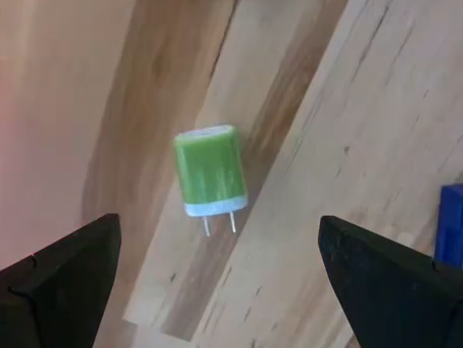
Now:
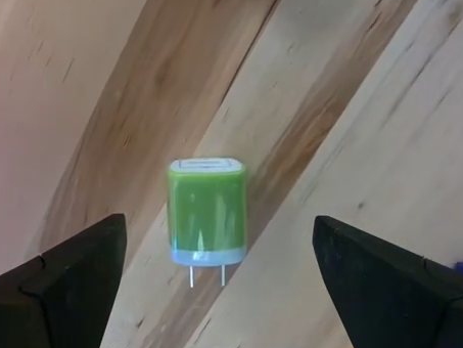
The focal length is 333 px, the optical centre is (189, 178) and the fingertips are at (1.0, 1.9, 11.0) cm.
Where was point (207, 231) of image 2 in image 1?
[211, 185]
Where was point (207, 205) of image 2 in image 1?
[209, 164]
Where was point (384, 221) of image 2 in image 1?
[369, 161]
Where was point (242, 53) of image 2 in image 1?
[222, 33]
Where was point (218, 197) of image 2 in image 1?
[216, 156]
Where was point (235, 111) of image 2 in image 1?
[223, 84]
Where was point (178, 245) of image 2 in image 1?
[190, 200]
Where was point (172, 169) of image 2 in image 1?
[176, 140]
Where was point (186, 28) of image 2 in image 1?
[171, 21]
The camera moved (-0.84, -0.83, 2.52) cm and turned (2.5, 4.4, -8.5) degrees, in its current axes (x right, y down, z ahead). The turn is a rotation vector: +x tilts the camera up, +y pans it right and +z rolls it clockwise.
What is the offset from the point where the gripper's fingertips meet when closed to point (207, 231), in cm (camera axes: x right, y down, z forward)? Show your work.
Match in image 1: (211, 185)
Lens distortion: small
With the camera's turn undone = (211, 185) rotated by (-2.5, -4.4, 8.5) degrees = (183, 201)
Shift in y = 201 − 231 = -30 px
Pixels from centre = 201 − 178 = 23 px
Depth = (focal length × move down − pixels from centre × move ahead) / shift = (333 × (-0.83) − 23 × 2.52) / (-30) = (-276.39 − 57.96) / (-30) = -334.35 / (-30) = 11.1 cm
Right of the camera = (x − centre x) × depth / focal length = (207 − 189) × 11.1 / 333 = 0.6 cm
Down from the camera = (y − centre y) × depth / focal length = (231 − 178) × 11.1 / 333 = 1.8 cm
From the fingertips = (right, down, depth) − fingertips = (0.6, 1.8, 11.1) − (1.0, 1.9, 11.0) = (-0.4, -0.1, 0.1) cm
Between the fingers? yes
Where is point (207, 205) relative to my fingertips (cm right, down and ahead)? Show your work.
Match in image 1: (209, 164)
Lens distortion: small
With the camera's turn undone = (209, 164) rotated by (-2.5, -4.4, 8.5) degrees = (184, 180)
Shift in y = 180 − 205 = -25 px
Pixels from centre = 180 − 178 = 2 px
Depth = (focal length × move down − pixels from centre × move ahead) / shift = (333 × (-0.83) − 2 × 2.52) / (-25) = (-276.39 − 5.04) / (-25) = -281.43 / (-25) = 11.3 cm
Right of the camera = (x − centre x) × depth / focal length = (207 − 189) × 11.3 / 333 = 0.6 cm
Down from the camera = (y − centre y) × depth / focal length = (205 − 178) × 11.3 / 333 = 0.9 cm
From the fingertips = (right, down, depth) − fingertips = (0.6, 0.9, 11.3) − (1.0, 1.9, 11.0) = (-0.4, -1.0, 0.3) cm
Between the fingers? maybe
